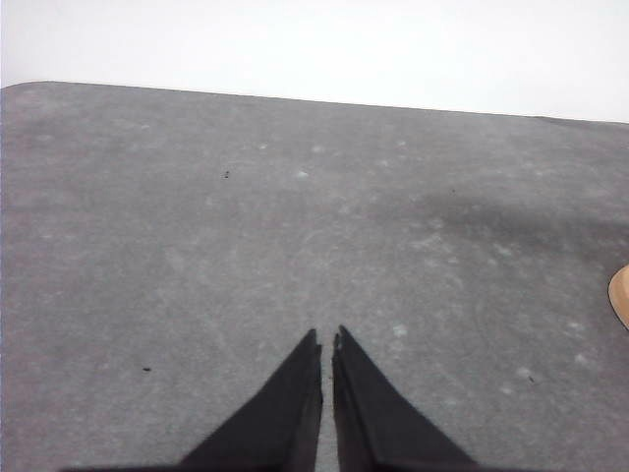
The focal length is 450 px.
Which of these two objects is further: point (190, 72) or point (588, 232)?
point (190, 72)

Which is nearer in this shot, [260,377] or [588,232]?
[260,377]

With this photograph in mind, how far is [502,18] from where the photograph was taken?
0.64 meters

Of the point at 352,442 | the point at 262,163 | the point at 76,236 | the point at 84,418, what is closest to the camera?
the point at 352,442

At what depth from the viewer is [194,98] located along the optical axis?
2.153ft

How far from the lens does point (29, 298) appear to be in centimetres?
28.7

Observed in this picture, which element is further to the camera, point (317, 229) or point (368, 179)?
point (368, 179)

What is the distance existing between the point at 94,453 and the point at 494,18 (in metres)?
0.69

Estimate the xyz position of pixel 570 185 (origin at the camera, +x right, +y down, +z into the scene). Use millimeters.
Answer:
(276, -57, 509)

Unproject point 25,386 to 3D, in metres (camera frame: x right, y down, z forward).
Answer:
(-0.157, 0.079, 0.232)

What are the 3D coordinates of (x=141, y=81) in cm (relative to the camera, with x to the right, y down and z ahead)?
(-27.9, -23.1, 67.2)

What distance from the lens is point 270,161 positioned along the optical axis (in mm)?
496

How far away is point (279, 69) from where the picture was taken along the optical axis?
669mm

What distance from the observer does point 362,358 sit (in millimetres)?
108

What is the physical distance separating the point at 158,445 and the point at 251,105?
0.53 m

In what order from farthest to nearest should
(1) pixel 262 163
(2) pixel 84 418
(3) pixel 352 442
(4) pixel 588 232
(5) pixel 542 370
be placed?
(1) pixel 262 163 > (4) pixel 588 232 > (5) pixel 542 370 > (2) pixel 84 418 > (3) pixel 352 442

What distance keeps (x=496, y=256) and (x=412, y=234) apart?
2.82 inches

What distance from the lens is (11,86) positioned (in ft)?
2.11

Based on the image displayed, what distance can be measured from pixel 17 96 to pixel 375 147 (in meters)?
0.48

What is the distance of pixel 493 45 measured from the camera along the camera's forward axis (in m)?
0.66

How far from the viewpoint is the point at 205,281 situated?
1.035 feet

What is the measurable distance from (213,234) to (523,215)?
0.964 ft

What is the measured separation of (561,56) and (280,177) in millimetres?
494
